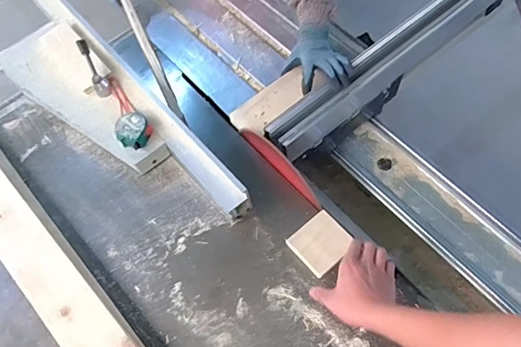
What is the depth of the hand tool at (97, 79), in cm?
83.7
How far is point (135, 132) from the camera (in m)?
0.781
